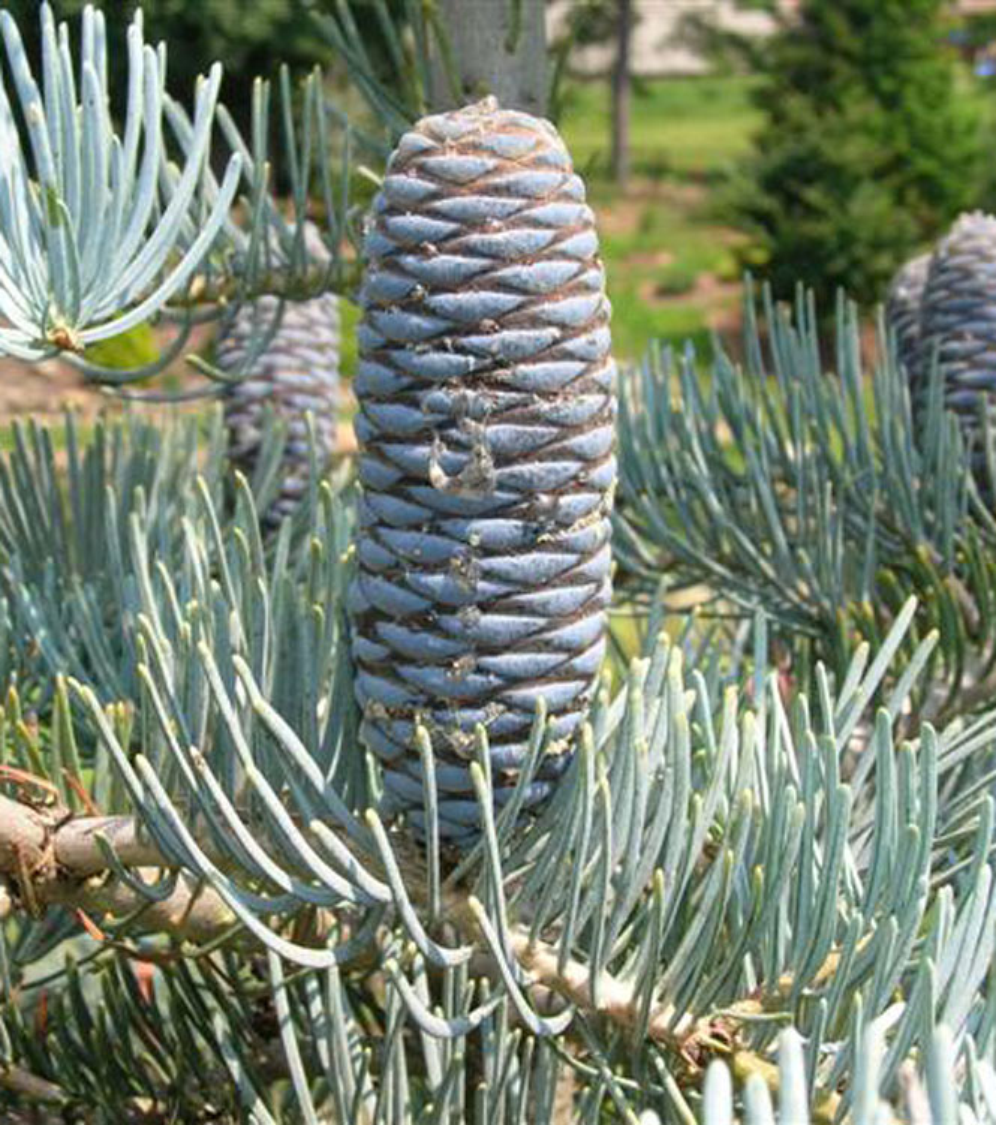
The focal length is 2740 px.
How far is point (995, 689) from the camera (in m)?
0.74
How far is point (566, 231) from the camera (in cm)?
57.2
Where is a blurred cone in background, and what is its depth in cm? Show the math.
Location: (282, 382)
Endpoints: (273, 523), (309, 223)
Apparent size = sqrt((309 - 273)**2 + (523 - 223)**2) = 302 px
Physical size ~ 9.5 cm
Depth = focal length * physical size / apparent size = 2740 * 9.5 / 302 = 86.2 cm
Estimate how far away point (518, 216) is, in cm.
56.8
